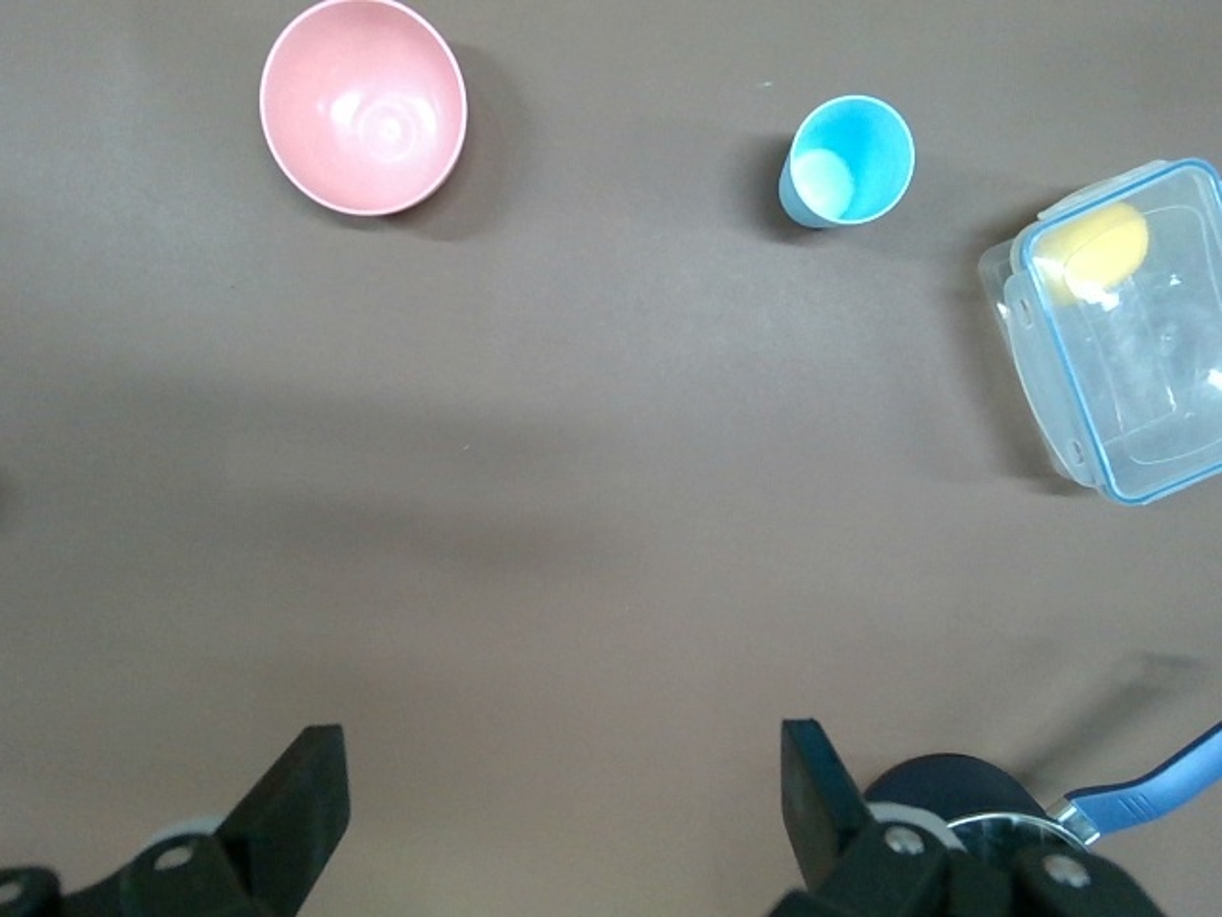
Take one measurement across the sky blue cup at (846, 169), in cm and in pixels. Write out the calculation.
Real span ~ 8.5 cm
Endpoints: (846, 96), (846, 224)
Apparent span = 224 - 96 = 128 px
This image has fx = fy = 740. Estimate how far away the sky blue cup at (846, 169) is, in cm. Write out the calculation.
Distance from the camera = focal length * real span / apparent span = 740 * 8.5 / 128 = 49.1 cm
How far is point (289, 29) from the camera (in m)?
0.477
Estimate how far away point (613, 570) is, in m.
0.575
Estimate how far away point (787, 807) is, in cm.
14.4
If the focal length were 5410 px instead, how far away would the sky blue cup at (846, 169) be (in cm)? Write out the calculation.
Distance from the camera = focal length * real span / apparent span = 5410 * 8.5 / 128 = 359.3 cm
